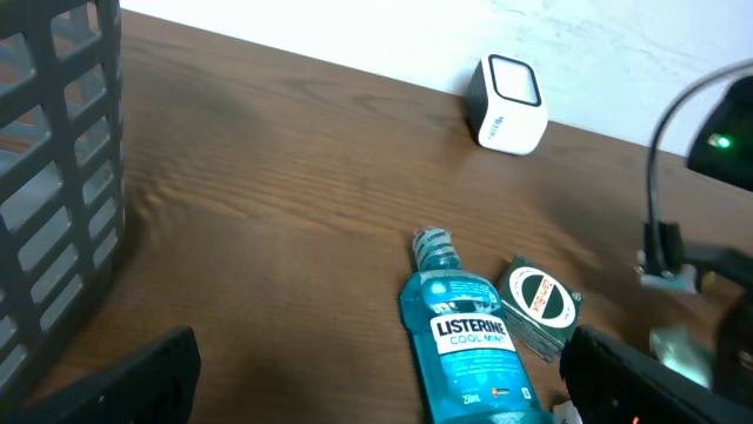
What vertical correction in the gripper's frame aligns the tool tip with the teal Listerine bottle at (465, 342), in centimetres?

Down: 10.4 centimetres

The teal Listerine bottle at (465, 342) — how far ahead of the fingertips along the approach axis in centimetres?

10.7 centimetres

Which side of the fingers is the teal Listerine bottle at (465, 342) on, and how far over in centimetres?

Right: 5.4 centimetres

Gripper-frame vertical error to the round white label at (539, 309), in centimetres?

Down: 12.1 centimetres

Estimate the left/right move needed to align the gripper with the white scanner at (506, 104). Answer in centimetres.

Right: 15.7 centimetres

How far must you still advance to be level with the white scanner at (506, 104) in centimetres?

41.2 centimetres

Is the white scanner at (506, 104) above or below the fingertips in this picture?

Above

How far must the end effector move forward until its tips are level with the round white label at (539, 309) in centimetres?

15.8 centimetres

